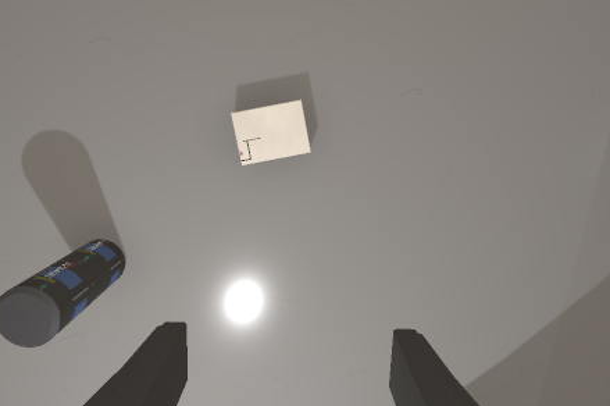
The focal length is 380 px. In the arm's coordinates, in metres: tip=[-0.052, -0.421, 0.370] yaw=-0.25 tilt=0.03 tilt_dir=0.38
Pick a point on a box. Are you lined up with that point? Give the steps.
Box: pixel (271, 132)
Where the gripper would land: (289, 184)
Error right in the picture ≈ -0.021 m
Error up in the picture ≈ 0.059 m
Picture right, in the arm's axes = (cos(yaw), sin(yaw)) = (cos(-0.25), sin(-0.25)) = (0.969, -0.247)
Picture up, in the arm's axes = (-sin(yaw), cos(yaw)) = (0.247, 0.969)
Move = error right × picture right + error up × picture up = -0.021 × (0.969, -0.247) + 0.059 × (0.247, 0.969) = (-0.006, 0.062) m
New position = tip + move = (-0.052, -0.421) + (-0.006, 0.062) = (-0.058, -0.359) m
Length of the move = √((-0.006)² + 0.062²) = 0.062 m
Lined up (within 0.02 m)? 0.062 ≥ 0.02, so no
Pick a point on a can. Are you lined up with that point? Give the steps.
Can: pixel (57, 294)
Where the gripper would land: (289, 184)
Error right in the picture ≈ -0.190 m
Error up in the picture ≈ -0.080 m
Picture right, in the arm's axes = (cos(yaw), sin(yaw)) = (cos(-0.25), sin(-0.25)) = (0.969, -0.247)
Picture up, in the arm's axes = (-sin(yaw), cos(yaw)) = (0.247, 0.969)
Move = error right × picture right + error up × picture up = -0.190 × (0.969, -0.247) + (-0.080) × (0.247, 0.969) = (-0.204, -0.031) m
New position = tip + move = (-0.052, -0.421) + (-0.204, -0.031) = (-0.256, -0.452) m
Length of the move = √((-0.204)² + (-0.031)²) = 0.206 m
Lined up (within 0.02 m)? 0.206 ≥ 0.02, so no
